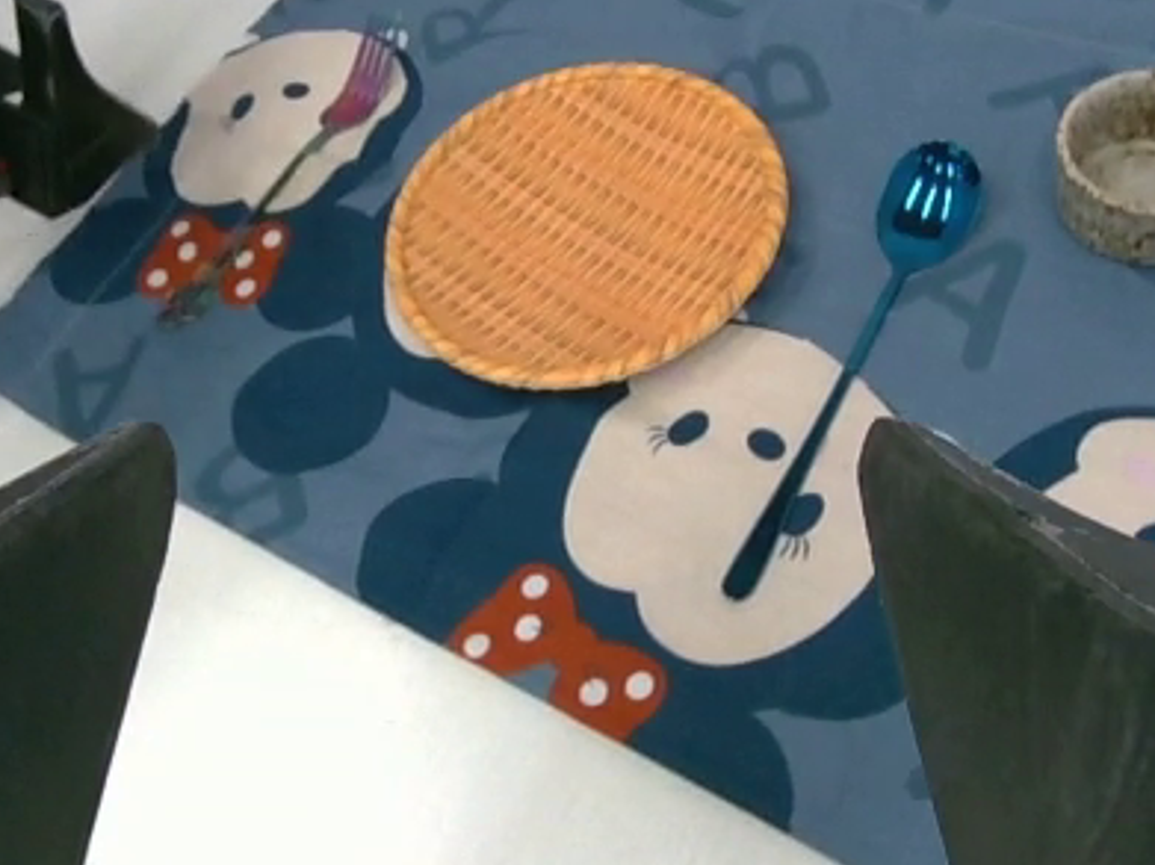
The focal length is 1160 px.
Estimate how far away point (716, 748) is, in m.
0.382
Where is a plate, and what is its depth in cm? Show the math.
Location: (589, 219)
Opposite edges: (388, 227), (784, 227)
Size in the image = 784 - 388 = 396 px
Physical size ~ 17.9 cm
Depth = focal length * physical size / size in the image = 1160 * 17.9 / 396 = 52.4 cm
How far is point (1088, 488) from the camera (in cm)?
40.0
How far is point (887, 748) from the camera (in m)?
0.369
